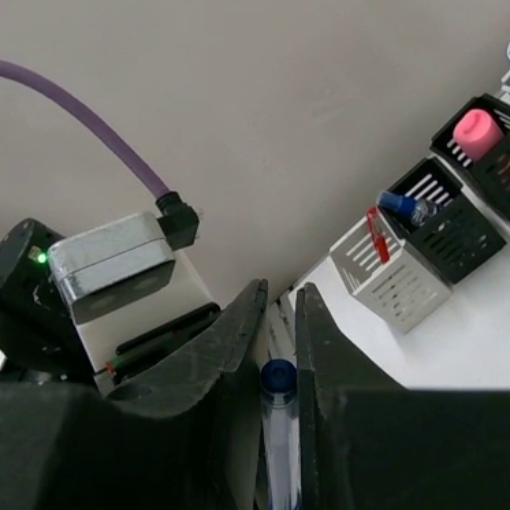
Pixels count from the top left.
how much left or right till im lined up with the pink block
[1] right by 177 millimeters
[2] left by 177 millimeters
1
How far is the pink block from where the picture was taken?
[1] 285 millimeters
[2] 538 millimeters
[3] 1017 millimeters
2
